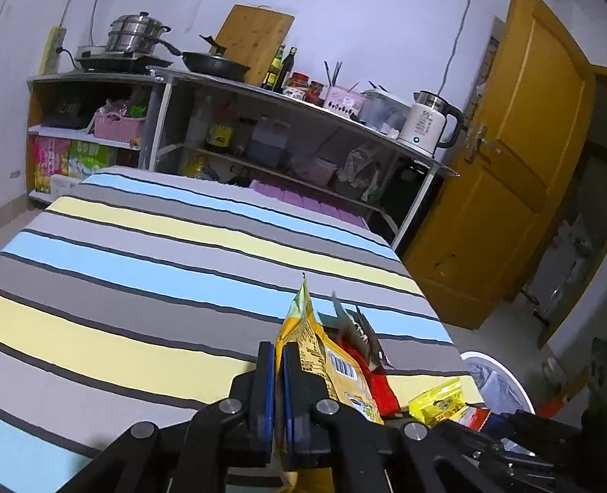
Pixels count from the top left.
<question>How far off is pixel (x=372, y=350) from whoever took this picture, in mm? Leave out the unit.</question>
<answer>253</answer>
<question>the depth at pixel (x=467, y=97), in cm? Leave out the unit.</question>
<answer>120.5</answer>
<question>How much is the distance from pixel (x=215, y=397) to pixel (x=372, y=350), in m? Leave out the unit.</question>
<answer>0.151</answer>
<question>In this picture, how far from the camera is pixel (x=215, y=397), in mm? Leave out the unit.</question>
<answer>174</answer>
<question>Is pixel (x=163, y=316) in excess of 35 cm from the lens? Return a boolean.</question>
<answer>false</answer>
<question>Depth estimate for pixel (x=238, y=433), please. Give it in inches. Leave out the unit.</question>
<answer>2.5</answer>
